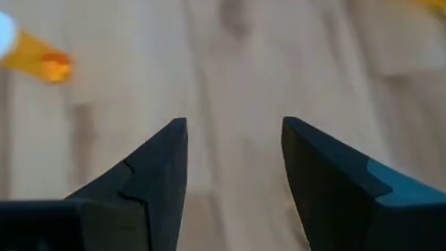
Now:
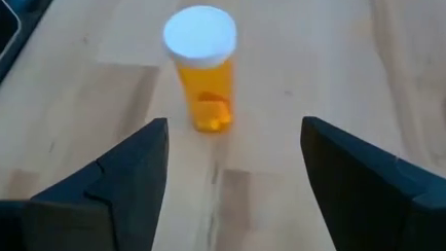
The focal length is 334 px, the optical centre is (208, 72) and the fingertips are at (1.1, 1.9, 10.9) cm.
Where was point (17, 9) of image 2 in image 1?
out of view
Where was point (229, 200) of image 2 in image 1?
[80, 125]
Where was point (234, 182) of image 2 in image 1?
[81, 113]
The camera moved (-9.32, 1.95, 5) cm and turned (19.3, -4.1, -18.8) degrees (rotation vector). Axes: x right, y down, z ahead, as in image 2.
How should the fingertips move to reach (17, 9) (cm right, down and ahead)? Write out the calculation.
Same point in image 1: out of view, so can't triangulate
Depth by eye ≈ 22.3 cm
Right of the camera = (x − centre x) × depth ÷ focal length = (17 − 208) × 22.3 ÷ 334 = -12.8 cm
Down from the camera = (y − centre y) × depth ÷ focal length = (9 − 72) × 22.3 ÷ 334 = -4.2 cm
Offset = (right, down, depth) − fingertips = (-12.8, -4.2, 22.3) − (1.1, 1.9, 10.9) = (-13.9, -6.1, 11.4) cm
Between the fingers? no
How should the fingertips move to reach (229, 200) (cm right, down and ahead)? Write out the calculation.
Same point in image 1: (80, 125)
Lens distortion: small
With the camera's turn undone = (80, 125) rotated by (-19.3, 4.1, 18.8) degrees = (66, 200)
Disparity in x = 66 − 229 = -163 px
Pixels from centre = 66 − 208 = -142 px
Depth = (focal length × move right − pixels from centre × move ahead) ÷ disparity = (334 × (-9.32) − (-142) × 5) ÷ (-163) = (-3112.88 − (-710)) ÷ (-163) = -2402.88 ÷ (-163) = 14.7 cm
Right of the camera = (x − centre x) × depth ÷ focal length = (229 − 208) × 14.7 ÷ 334 = 0.9 cm
Down from the camera = (y − centre y) × depth ÷ focal length = (200 − 72) × 14.7 ÷ 334 = 5.6 cm
Offset = (right, down, depth) − fingertips = (0.9, 5.6, 14.7) − (1.1, 1.9, 10.9) = (-0.2, 3.7, 3.8) cm
Between the fingers? no
